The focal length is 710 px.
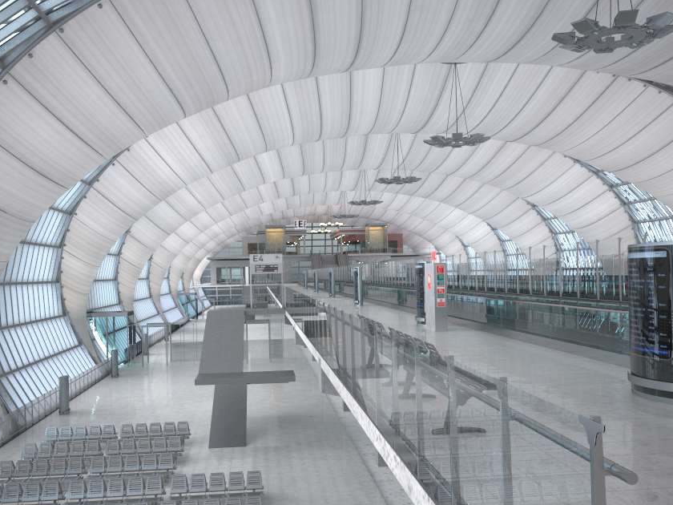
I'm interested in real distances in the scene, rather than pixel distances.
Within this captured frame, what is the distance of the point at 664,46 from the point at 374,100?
61.1 ft

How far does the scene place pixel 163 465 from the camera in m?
23.3

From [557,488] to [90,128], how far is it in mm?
28563

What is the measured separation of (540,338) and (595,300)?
1531 millimetres

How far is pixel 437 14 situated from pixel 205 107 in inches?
445

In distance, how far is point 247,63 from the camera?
29787 millimetres

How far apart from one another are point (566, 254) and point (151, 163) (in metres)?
33.3

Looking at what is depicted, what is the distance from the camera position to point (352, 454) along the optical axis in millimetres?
25672

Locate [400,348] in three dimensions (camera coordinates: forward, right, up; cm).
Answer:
(599, 55, -81)

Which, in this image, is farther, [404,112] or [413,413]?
[404,112]

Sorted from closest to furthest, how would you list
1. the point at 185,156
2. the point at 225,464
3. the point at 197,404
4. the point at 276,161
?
the point at 225,464 < the point at 197,404 < the point at 185,156 < the point at 276,161

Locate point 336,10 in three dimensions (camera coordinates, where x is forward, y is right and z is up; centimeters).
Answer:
(2809, -2, 947)

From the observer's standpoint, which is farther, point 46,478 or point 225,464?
point 225,464

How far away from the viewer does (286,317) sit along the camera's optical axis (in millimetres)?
33994

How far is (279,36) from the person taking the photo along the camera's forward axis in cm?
2870

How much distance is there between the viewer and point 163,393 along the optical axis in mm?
40138

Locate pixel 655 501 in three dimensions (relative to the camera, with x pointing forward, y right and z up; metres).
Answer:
(4.83, 2.18, -1.70)

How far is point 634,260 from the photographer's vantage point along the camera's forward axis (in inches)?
346

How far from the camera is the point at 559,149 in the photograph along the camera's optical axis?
5405 cm

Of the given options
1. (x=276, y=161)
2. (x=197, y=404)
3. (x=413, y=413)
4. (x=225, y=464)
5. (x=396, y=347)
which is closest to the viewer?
(x=413, y=413)

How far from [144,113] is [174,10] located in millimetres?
5491

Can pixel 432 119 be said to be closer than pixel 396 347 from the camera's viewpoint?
No

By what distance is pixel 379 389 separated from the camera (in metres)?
7.13
